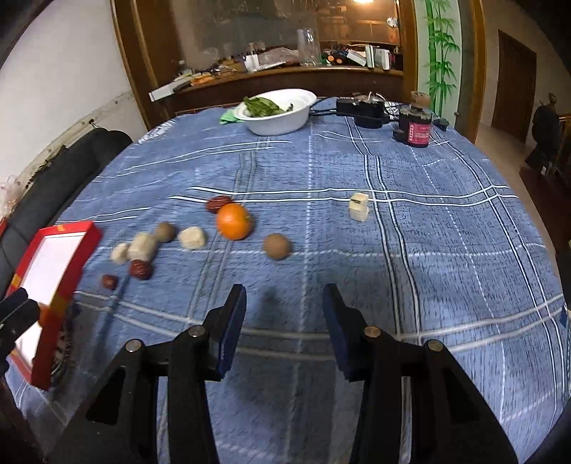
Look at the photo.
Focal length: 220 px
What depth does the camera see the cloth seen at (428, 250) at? 15.0 cm
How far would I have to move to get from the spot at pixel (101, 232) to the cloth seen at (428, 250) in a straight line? 39.1 cm
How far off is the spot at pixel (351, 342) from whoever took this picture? 7.3 cm
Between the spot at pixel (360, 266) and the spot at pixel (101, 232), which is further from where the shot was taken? the spot at pixel (101, 232)
